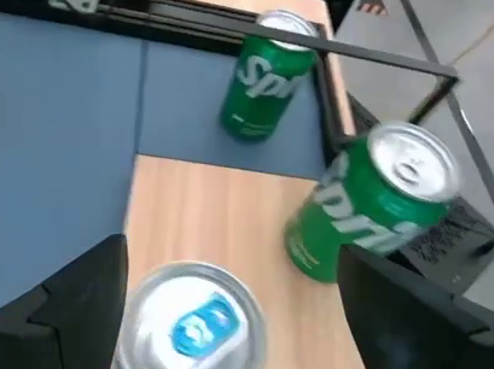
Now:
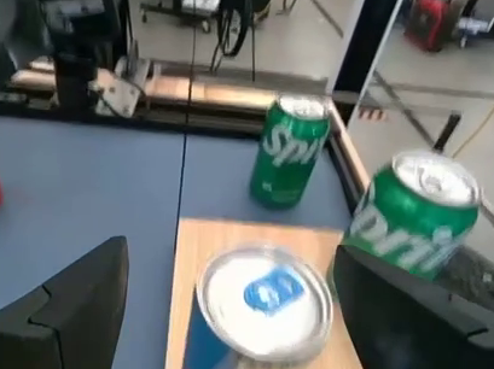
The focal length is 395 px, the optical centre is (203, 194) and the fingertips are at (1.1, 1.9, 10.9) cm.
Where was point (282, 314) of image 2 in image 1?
[209, 360]
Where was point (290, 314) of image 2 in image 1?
[220, 358]
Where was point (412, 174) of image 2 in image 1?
[387, 157]
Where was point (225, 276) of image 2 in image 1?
[158, 302]
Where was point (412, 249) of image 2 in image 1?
[373, 234]
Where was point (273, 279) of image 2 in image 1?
[208, 312]
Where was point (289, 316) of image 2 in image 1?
[218, 361]
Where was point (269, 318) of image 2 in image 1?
[196, 368]
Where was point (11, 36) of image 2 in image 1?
out of view
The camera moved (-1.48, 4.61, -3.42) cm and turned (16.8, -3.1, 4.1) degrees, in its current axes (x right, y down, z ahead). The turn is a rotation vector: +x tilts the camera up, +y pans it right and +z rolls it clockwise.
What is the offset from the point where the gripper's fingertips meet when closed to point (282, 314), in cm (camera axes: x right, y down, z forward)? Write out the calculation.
In image 1: (209, 360)
Lens distortion: small
Without the rotation = (209, 360) rotated by (-16.8, 3.1, -4.1) degrees = (253, 520)
Shift in y = 520 - 314 = 206 px
Pixels from centre = 520 - 194 = 326 px
Depth = (focal length * move down - pixels from centre * move ahead) / shift = (395 * 4.61 - 326 * (-3.42)) / 206 = (1820.95 - (-1114.92)) / 206 = 2935.87 / 206 = 14.3 cm
Right of the camera = (x - centre x) * depth / focal length = (282 - 203) * 14.3 / 395 = 2.9 cm
Down from the camera = (y - centre y) * depth / focal length = (314 - 194) * 14.3 / 395 = 4.3 cm
From the fingertips = (right, down, depth) - fingertips = (2.9, 4.3, 14.3) - (1.1, 1.9, 10.9) = (1.8, 2.4, 3.4) cm
Between the fingers? no
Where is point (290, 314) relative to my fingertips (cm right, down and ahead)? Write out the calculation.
In image 1: (220, 358)
Lens distortion: small
Without the rotation = (220, 358) rotated by (-16.8, 3.1, -4.1) degrees = (266, 516)
Shift in y = 516 - 314 = 202 px
Pixels from centre = 516 - 194 = 322 px
Depth = (focal length * move down - pixels from centre * move ahead) / shift = (395 * 4.61 - 322 * (-3.42)) / 202 = (1820.95 - (-1101.24)) / 202 = 2922.19 / 202 = 14.5 cm
Right of the camera = (x - centre x) * depth / focal length = (290 - 203) * 14.5 / 395 = 3.2 cm
Down from the camera = (y - centre y) * depth / focal length = (314 - 194) * 14.5 / 395 = 4.4 cm
From the fingertips = (right, down, depth) - fingertips = (3.2, 4.4, 14.5) - (1.1, 1.9, 10.9) = (2.1, 2.5, 3.6) cm
Between the fingers? no
